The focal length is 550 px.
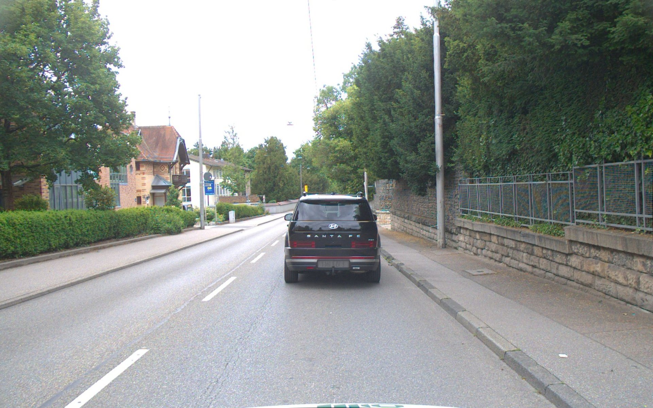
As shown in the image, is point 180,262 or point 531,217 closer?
point 531,217

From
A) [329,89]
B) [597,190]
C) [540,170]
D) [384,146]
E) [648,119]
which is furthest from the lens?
[329,89]

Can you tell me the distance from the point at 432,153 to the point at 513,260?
598 cm

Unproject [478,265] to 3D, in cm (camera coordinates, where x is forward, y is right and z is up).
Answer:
(1232, 328, -137)

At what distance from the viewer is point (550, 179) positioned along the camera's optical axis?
31.4ft

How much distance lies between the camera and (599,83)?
7674mm

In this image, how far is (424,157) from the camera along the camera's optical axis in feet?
55.9

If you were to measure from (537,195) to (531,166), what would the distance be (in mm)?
750

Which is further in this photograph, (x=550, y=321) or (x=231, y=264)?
(x=231, y=264)

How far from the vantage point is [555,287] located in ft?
28.9

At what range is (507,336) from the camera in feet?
19.8

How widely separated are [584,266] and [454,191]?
8692 mm

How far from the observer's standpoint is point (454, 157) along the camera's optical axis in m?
17.1

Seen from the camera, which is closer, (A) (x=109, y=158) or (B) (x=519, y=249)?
(B) (x=519, y=249)

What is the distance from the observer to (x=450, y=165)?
1516 centimetres

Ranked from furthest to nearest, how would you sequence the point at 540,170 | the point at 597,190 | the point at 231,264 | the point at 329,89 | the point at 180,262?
the point at 329,89
the point at 180,262
the point at 231,264
the point at 540,170
the point at 597,190

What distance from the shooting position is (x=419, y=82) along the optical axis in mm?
17334

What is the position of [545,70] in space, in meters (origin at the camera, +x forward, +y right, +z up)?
(8.01, 3.11, 1.81)

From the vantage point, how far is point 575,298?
779cm

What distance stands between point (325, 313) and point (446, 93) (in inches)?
474

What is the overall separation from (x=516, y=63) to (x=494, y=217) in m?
5.03

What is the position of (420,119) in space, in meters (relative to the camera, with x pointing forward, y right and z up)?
(16.73, 2.71, 2.36)

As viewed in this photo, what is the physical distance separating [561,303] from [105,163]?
19.7 m
